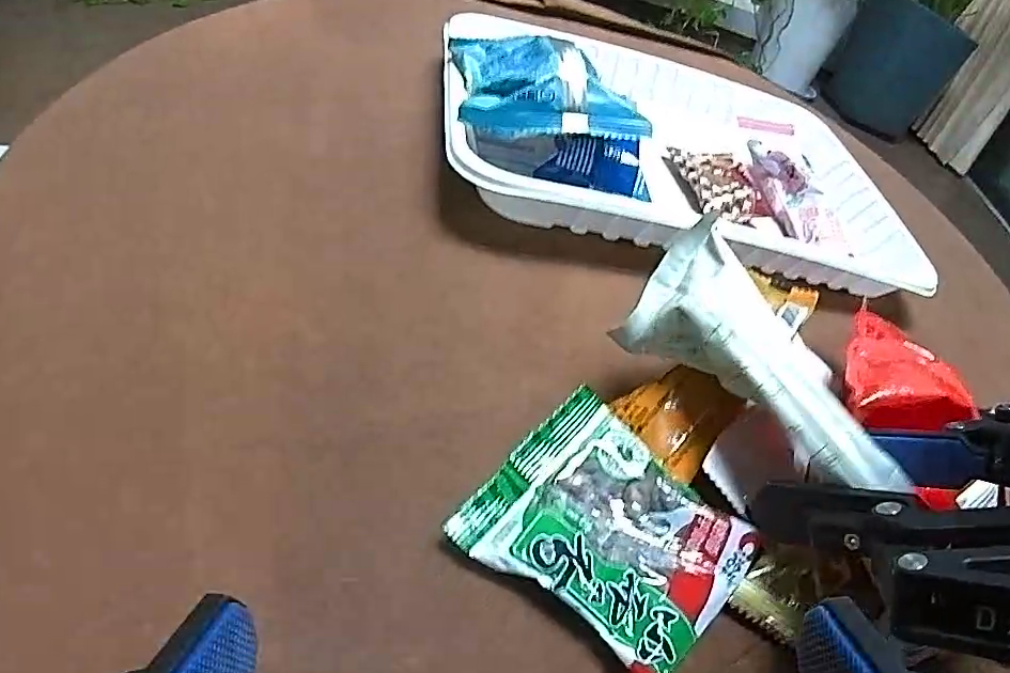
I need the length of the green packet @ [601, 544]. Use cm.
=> Around 8.6 cm
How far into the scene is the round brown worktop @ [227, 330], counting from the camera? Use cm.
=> Around 23.0 cm
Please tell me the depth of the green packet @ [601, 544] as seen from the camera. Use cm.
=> Around 20.6 cm
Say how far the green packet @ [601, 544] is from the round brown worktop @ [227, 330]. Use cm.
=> Around 15.7 cm
